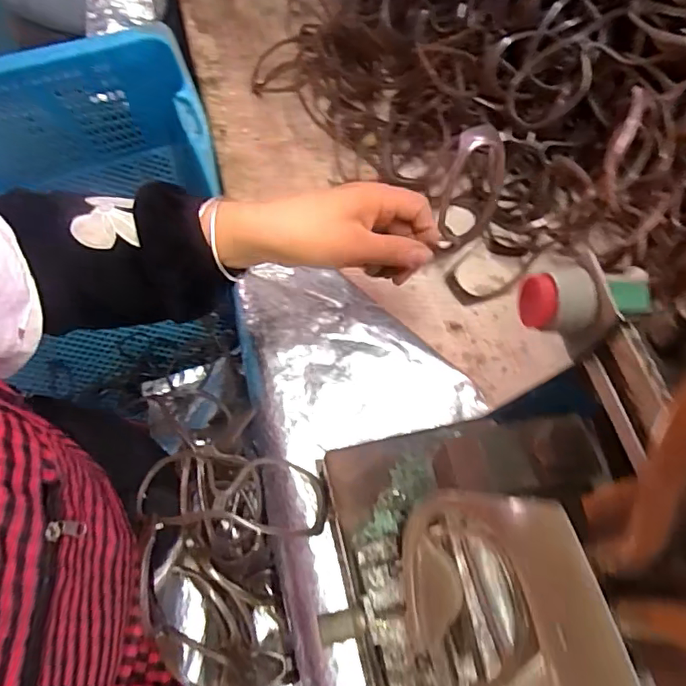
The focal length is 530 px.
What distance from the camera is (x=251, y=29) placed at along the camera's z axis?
2.121 ft

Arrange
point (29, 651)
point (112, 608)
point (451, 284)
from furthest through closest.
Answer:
point (451, 284) → point (112, 608) → point (29, 651)

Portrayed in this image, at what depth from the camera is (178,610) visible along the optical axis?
0.417m

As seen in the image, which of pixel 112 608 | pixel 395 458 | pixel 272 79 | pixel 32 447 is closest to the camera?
pixel 32 447

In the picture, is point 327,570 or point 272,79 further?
point 272,79

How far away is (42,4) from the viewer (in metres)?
0.918

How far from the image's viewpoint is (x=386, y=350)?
46.0cm

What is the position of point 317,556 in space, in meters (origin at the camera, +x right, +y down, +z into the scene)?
(-0.019, 0.157, 0.386)

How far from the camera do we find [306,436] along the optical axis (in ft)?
1.406

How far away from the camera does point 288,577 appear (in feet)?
1.294

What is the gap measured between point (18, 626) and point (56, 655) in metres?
0.034

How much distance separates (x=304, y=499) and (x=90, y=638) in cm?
16.4

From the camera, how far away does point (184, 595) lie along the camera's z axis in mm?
426

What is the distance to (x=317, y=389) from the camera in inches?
17.54

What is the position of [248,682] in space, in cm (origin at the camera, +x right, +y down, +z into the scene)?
(-6.9, 24.8, 38.3)

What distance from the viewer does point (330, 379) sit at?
449 millimetres

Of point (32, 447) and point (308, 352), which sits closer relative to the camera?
point (32, 447)

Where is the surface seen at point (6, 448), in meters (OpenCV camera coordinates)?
(-0.168, 0.053, 0.262)

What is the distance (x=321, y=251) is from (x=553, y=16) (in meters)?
0.313

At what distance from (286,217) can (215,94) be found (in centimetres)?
33.8

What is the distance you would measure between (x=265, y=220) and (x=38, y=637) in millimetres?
263

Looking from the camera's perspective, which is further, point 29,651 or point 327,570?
point 327,570

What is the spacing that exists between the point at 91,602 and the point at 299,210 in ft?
0.885
